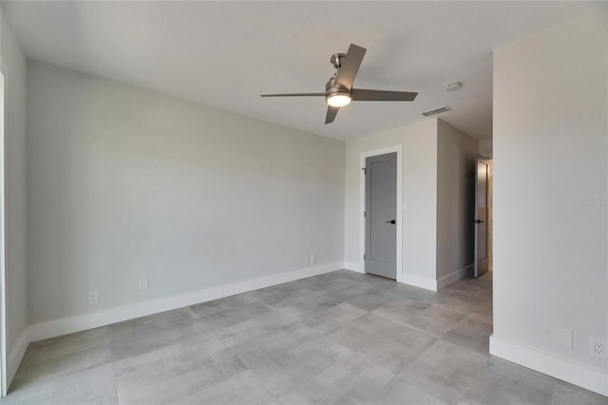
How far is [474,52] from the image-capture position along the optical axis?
2203mm

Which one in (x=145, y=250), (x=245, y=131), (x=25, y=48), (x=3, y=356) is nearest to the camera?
(x=3, y=356)

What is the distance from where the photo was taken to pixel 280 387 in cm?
181

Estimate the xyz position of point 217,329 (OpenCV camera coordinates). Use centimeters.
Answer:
(-87, 127, 264)

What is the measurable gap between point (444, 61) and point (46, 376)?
402 cm

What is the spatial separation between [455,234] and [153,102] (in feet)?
15.4

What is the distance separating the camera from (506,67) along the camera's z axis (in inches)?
83.1

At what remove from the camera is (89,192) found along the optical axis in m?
2.62

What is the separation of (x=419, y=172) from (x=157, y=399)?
3969 mm

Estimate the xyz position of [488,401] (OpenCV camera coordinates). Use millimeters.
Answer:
(1173, 1263, 1671)

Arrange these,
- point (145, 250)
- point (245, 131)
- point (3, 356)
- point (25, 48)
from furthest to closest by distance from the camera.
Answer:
point (245, 131) > point (145, 250) > point (25, 48) > point (3, 356)

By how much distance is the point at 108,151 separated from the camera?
107 inches

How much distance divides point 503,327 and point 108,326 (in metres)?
3.65

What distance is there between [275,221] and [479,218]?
3.50m

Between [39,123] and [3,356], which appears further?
[39,123]

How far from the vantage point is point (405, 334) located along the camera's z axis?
8.34ft

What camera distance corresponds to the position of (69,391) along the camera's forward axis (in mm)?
1769

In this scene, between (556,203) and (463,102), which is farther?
(463,102)

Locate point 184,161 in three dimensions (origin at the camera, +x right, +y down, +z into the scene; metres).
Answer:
(-1.45, -0.50, 3.21)

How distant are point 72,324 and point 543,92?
450 centimetres

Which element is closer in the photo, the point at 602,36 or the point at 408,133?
the point at 602,36

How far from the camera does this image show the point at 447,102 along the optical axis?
126 inches

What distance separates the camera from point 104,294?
2703mm
